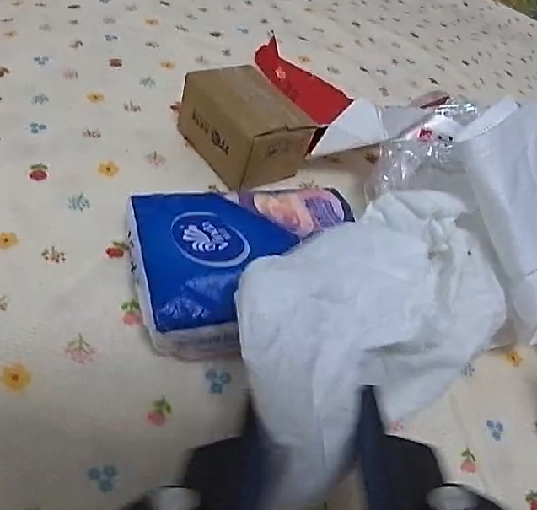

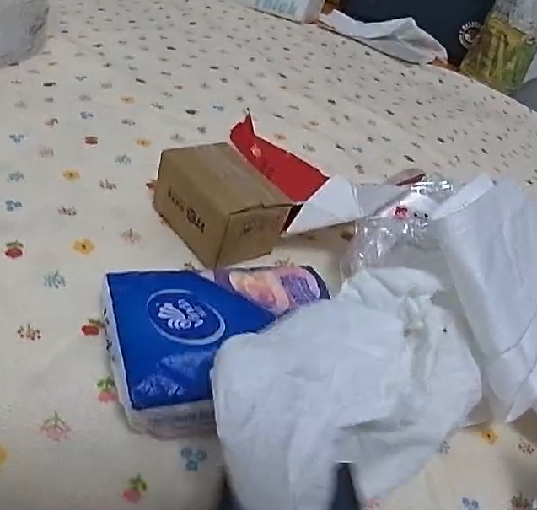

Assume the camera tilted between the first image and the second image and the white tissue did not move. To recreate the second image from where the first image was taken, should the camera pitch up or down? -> up
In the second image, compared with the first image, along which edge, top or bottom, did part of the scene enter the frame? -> top
